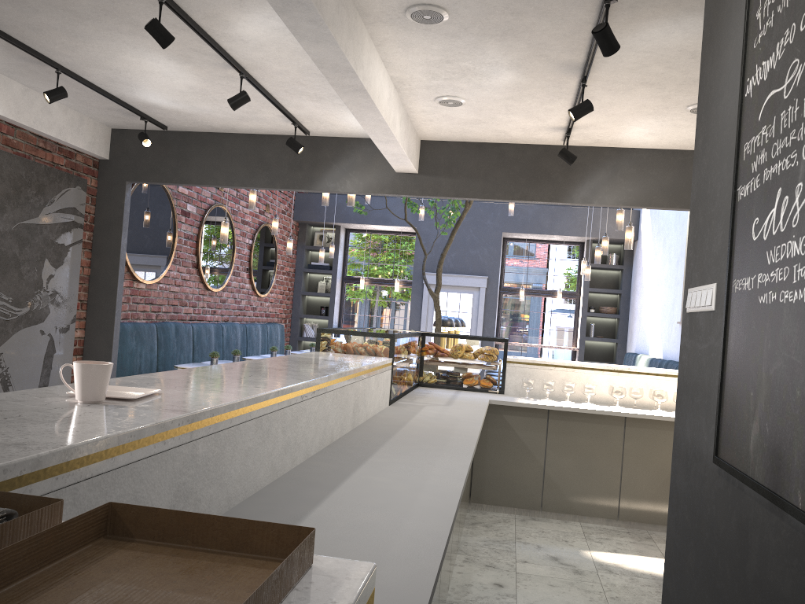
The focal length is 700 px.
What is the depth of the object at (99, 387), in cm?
177.6
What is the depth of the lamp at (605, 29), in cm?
327.9
